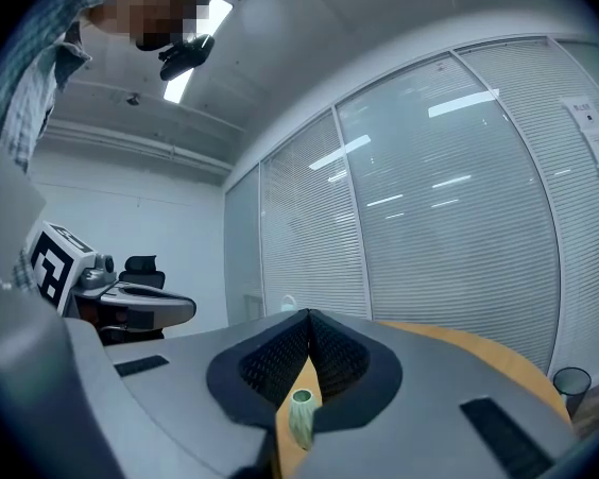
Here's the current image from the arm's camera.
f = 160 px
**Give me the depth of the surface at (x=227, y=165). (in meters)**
2.44

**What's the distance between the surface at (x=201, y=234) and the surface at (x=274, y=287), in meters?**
1.69

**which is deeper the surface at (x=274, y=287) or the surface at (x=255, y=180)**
surface at (x=255, y=180)

